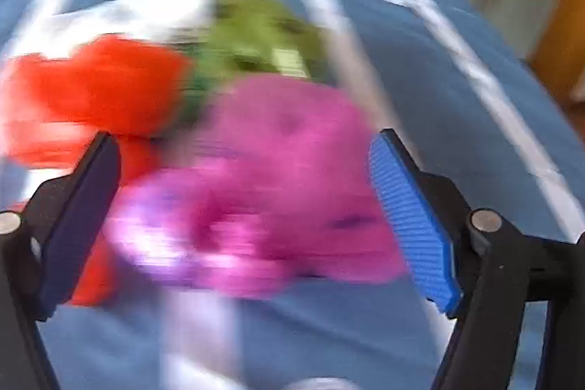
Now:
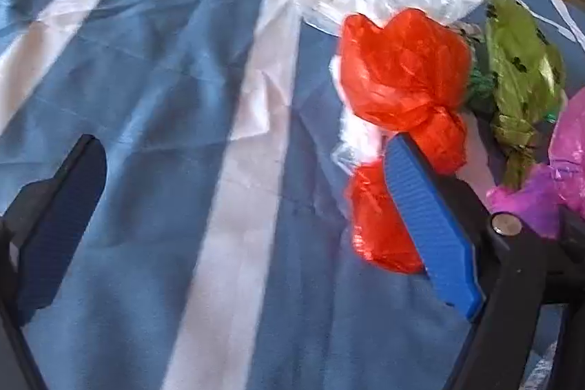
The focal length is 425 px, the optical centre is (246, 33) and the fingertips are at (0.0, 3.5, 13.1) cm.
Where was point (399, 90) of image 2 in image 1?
[67, 124]
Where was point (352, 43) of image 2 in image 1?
[21, 86]
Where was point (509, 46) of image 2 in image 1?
[235, 46]
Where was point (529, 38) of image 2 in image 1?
[263, 30]
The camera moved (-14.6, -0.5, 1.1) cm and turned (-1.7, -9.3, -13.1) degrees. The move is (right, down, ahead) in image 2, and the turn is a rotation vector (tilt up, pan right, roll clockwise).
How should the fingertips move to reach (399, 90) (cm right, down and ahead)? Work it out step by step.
Match in image 1: (67, 124)
Lens distortion: too large to triangulate
Depth by eye ≈ 19.7 cm
Right of the camera ≈ 7.5 cm
Down from the camera ≈ 2.8 cm
Offset = (right, down, depth) - fingertips = (7.5, 2.8, 19.7) - (0.0, 3.5, 13.1) = (7.5, -0.7, 6.6) cm
Between the fingers? no
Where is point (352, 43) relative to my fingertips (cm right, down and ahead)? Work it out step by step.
Match in image 1: (21, 86)
Lens distortion: too large to triangulate
Depth by eye ≈ 20.6 cm
Right of the camera = (x - centre x) · depth / focal length = (352 - 246) · 20.6 / 425 = 5.1 cm
Down from the camera = (y - centre y) · depth / focal length = (43 - 33) · 20.6 / 425 = 0.5 cm
Offset = (right, down, depth) - fingertips = (5.1, 0.5, 20.6) - (0.0, 3.5, 13.1) = (5.1, -3.0, 7.5) cm
Between the fingers? no
